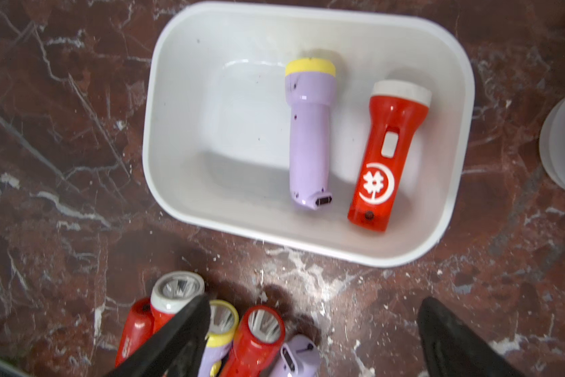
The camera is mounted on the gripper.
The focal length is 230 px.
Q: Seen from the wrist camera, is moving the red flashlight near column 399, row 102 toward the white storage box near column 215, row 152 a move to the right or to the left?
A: left
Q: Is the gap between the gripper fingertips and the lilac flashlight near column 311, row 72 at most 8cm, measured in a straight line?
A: Nope
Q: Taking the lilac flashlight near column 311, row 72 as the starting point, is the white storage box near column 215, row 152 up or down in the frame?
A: down
